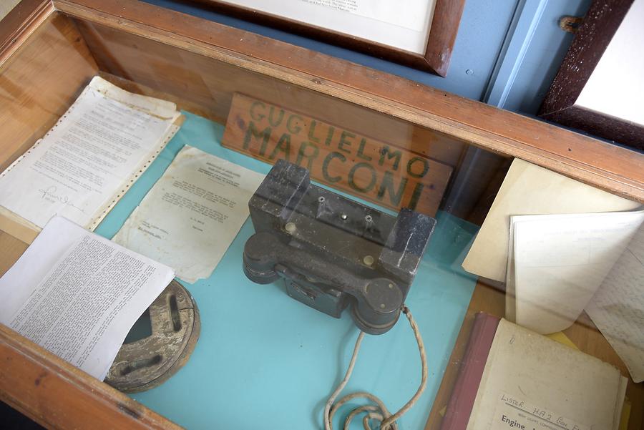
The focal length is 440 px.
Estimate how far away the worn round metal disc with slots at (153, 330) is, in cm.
92.2
